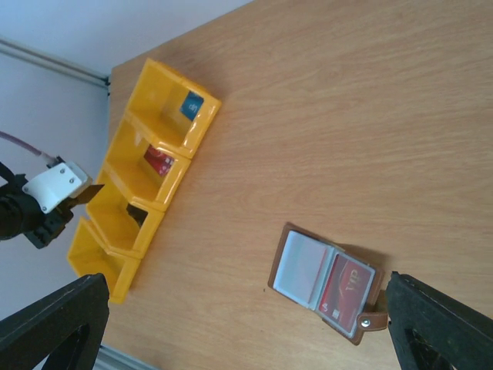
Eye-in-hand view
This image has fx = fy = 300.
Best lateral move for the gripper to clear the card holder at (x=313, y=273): left.
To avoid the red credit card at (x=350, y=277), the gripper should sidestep left.
